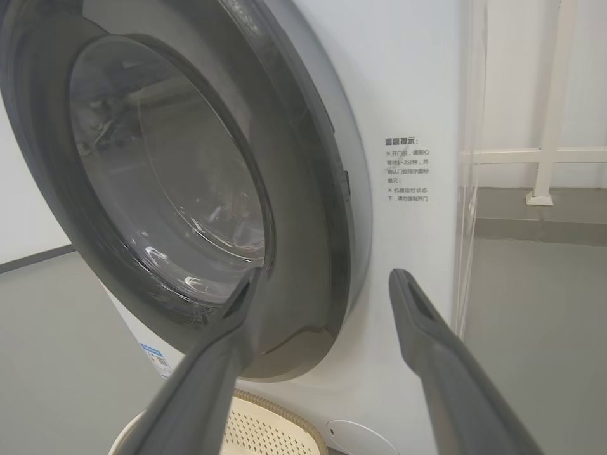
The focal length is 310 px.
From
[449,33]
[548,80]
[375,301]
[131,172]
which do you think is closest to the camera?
[449,33]

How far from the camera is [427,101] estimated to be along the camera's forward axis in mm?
185

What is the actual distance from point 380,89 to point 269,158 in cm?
8.4

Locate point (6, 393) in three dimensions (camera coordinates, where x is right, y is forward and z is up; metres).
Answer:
(-0.729, 0.749, -0.408)

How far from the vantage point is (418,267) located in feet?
0.804

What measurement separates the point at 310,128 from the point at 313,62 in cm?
4.7

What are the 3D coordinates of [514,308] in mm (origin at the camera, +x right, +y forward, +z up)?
(452, 640, -174)

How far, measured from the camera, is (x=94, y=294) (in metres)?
1.094

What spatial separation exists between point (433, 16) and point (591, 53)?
881 mm

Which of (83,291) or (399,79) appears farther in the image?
(83,291)

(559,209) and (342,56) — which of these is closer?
(342,56)

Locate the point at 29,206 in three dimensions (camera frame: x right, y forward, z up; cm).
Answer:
(-125.9, 143.4, 9.8)

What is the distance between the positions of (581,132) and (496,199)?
0.271 metres

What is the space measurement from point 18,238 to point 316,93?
72.20 inches

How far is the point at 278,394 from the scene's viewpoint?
46.0cm

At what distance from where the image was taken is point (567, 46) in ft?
2.149

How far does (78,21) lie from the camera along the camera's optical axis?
9.74 inches

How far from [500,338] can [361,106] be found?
596mm

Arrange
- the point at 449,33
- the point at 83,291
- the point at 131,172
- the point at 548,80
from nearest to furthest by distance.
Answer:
1. the point at 449,33
2. the point at 131,172
3. the point at 548,80
4. the point at 83,291

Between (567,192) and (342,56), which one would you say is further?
(567,192)

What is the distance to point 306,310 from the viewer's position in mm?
256

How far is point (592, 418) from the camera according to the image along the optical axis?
1.401 feet

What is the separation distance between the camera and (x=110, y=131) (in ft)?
1.274
